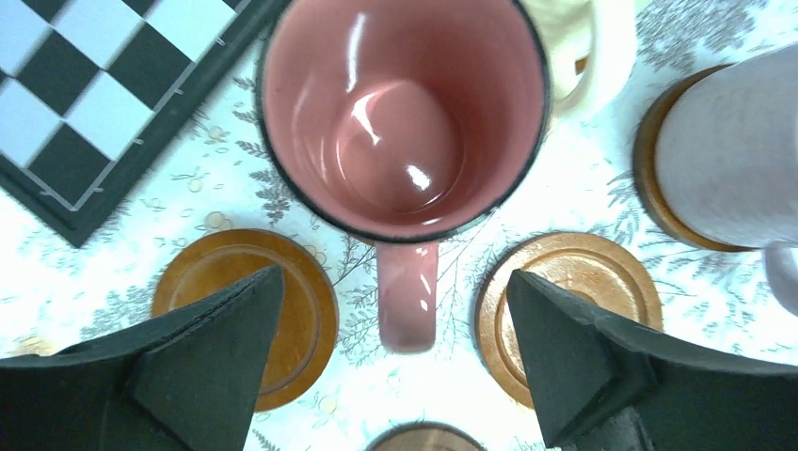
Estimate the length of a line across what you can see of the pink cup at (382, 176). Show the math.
True span ≈ 6.9 cm
Edges: (282, 176), (523, 176)
Span in pixels = 523 − 282 = 241 px
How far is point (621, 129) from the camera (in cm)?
24.2
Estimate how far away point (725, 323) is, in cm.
24.7
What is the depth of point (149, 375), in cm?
7.0
